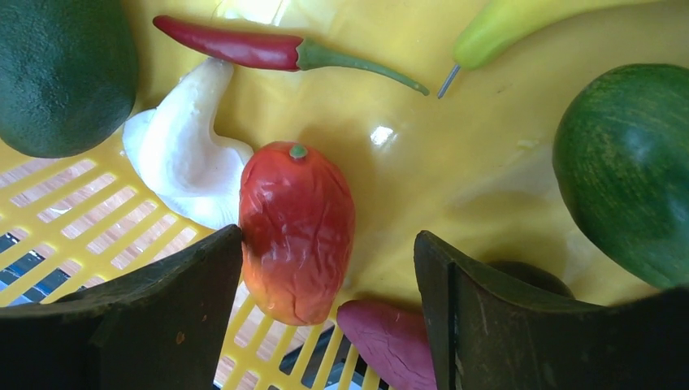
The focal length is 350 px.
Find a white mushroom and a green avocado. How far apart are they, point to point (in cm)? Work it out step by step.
White mushroom: at (188, 162), depth ≈ 15.1 cm
Green avocado: at (621, 148), depth ≈ 9.0 cm
Offset across the image ≈ 14.0 cm
Depth offset = 15.1 - 9.0 = 6.1 cm
Total distance = √(offset across the image² + depth offset²) = √(14.0² + 6.1²) = 15.3 cm
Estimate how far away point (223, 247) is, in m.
0.127
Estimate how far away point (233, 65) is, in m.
0.155
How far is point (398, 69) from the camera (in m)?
0.135
